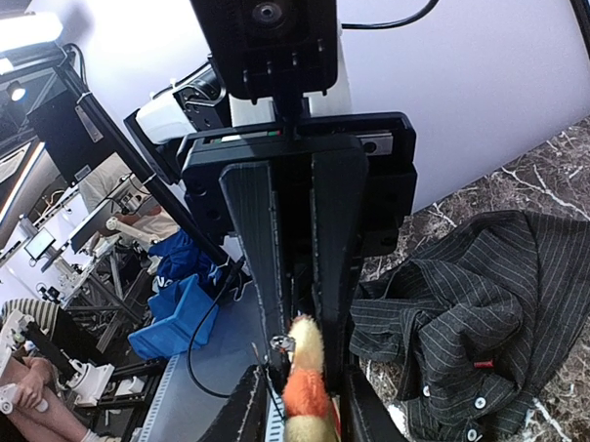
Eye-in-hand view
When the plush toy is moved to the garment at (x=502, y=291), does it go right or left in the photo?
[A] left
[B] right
B
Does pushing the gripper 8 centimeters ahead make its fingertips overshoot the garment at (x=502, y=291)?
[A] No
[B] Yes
A
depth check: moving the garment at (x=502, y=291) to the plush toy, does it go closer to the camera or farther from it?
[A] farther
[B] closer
B
